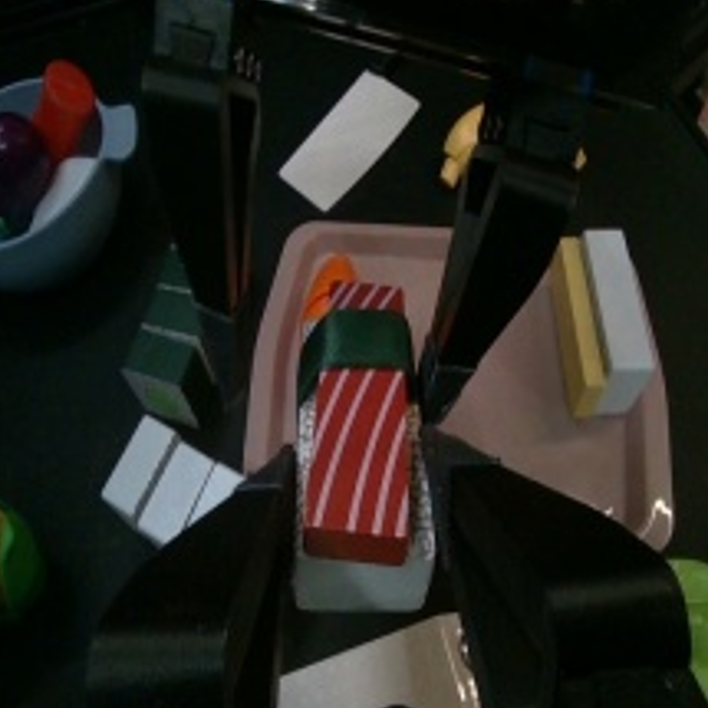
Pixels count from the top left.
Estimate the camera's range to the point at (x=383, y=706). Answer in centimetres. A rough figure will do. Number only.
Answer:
20
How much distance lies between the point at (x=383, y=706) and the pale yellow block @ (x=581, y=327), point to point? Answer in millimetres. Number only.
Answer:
174
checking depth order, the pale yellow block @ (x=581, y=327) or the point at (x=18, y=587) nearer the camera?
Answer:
point at (x=18, y=587)
